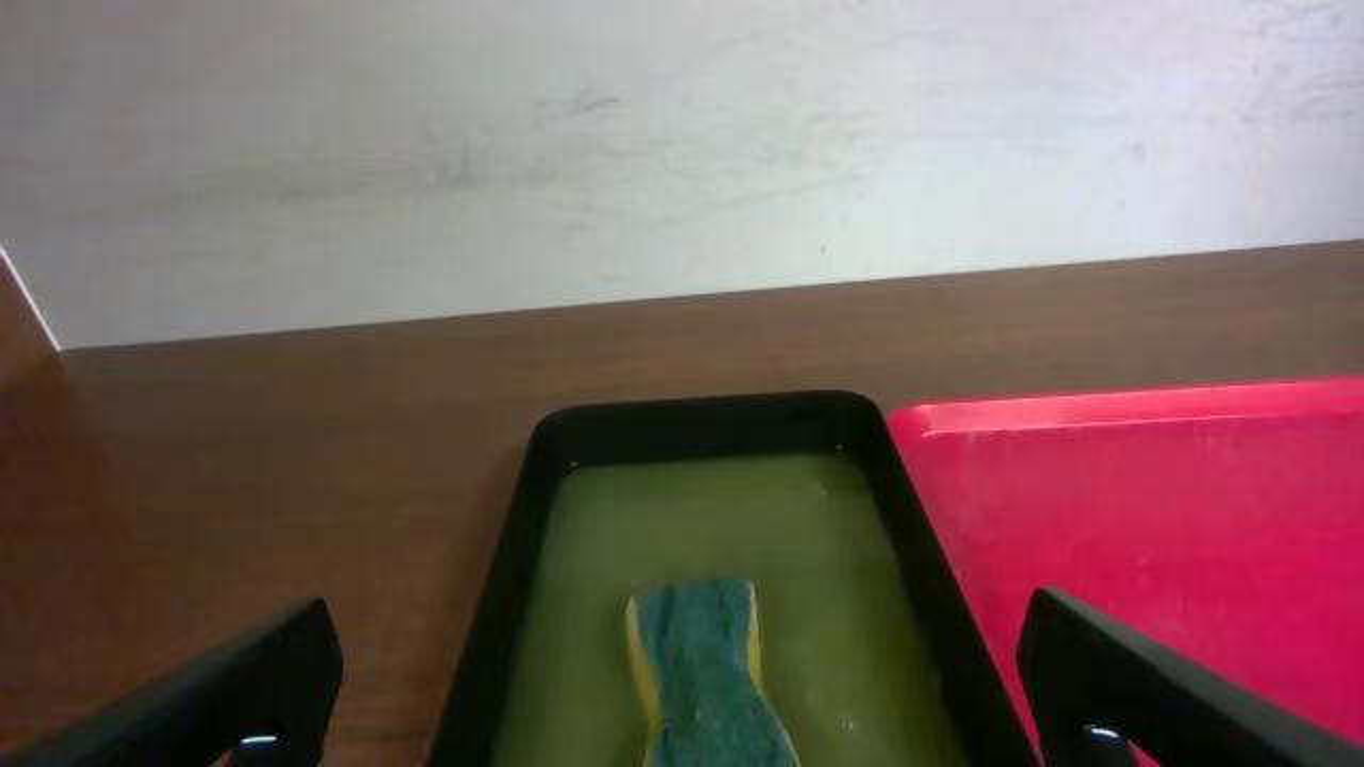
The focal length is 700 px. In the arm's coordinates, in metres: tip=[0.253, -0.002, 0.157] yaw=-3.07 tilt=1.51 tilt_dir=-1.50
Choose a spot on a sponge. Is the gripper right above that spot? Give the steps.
Sponge: at (717, 727)
Spot straight below the gripper: below the image
Error right in the image ≈ 0.002 m
Error up in the image ≈ 0.080 m
Image right, in the arm's axes = (cos(yaw), sin(yaw)) = (cos(-3.07), sin(-3.07)) = (-0.997, -0.072)
Image up, in the arm's axes = (-sin(yaw), cos(yaw)) = (0.072, -0.997)
Move = error right * image right + error up * image up = 0.002 * (-0.997, -0.072) + 0.080 * (0.072, -0.997) = (0.004, -0.080) m
New position = tip + move = (0.253, -0.002) + (0.004, -0.080) = (0.257, -0.082) m
Distance to move = sqrt(0.004^2 + (-0.080)^2) = 0.080 m
Lined up (within 0.02 m)? 0.080 >= 0.02, so no
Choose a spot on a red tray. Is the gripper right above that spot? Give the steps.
Red tray: at (1166, 501)
Spot straight below the gripper: below the image
Error right in the image ≈ 0.238 m
Error up in the image ≈ 0.210 m
Image right, in the arm's axes = (cos(yaw), sin(yaw)) = (cos(-3.07), sin(-3.07)) = (-0.997, -0.072)
Image up, in the arm's axes = (-sin(yaw), cos(yaw)) = (0.072, -0.997)
Move = error right * image right + error up * image up = 0.238 * (-0.997, -0.072) + 0.210 * (0.072, -0.997) = (-0.222, -0.227) m
New position = tip + move = (0.253, -0.002) + (-0.222, -0.227) = (0.031, -0.229) m
Distance to move = sqrt((-0.222)^2 + (-0.227)^2) = 0.318 m
Lined up (within 0.02 m)? 0.318 >= 0.02, so no
